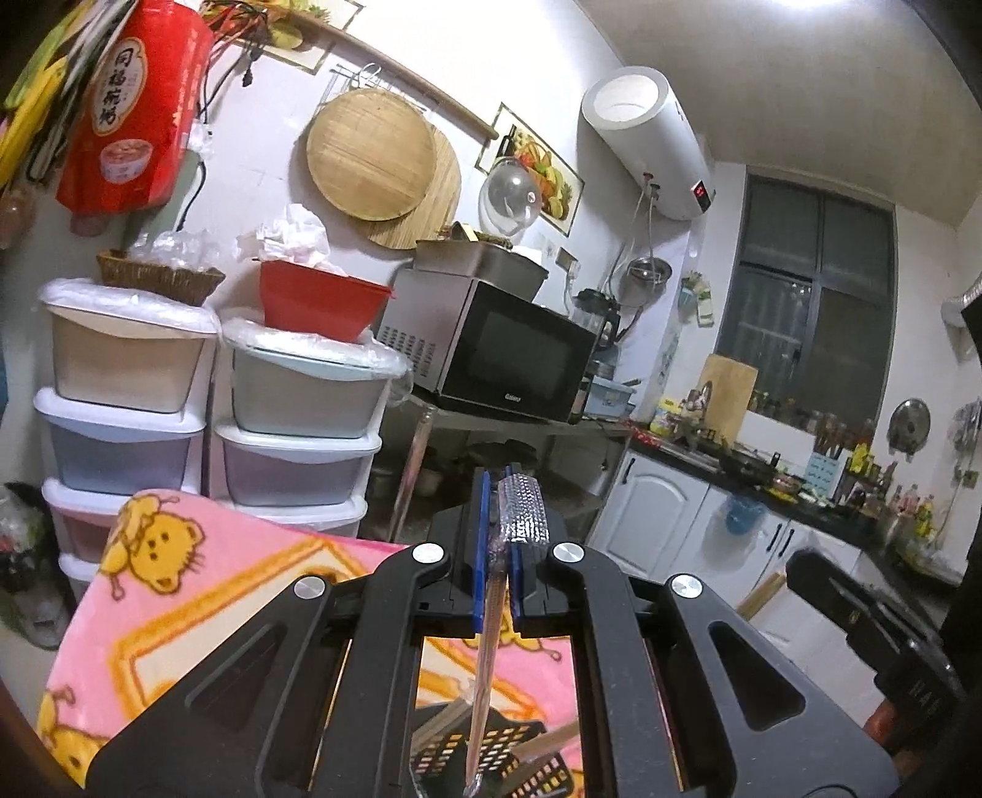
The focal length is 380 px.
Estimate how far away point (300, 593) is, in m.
0.062
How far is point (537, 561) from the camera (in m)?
0.077
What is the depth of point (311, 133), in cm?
67.6
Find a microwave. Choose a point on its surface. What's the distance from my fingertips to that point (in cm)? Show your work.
Where the fingertips would meet: pixel (489, 490), depth ≈ 13.1 cm
Microwave: pixel (479, 344), depth ≈ 81.5 cm
Forward = object depth − fingertip depth = 81.5 − 13.1 = 68.4 cm
Right of the fingertips ≈ -2.3 cm
Down from the fingertips ≈ -13.6 cm
Straight-line distance = √(forward² + right² + down²) = √(68.4² + (-2.3)² + (-13.6)²) = 69.8 cm
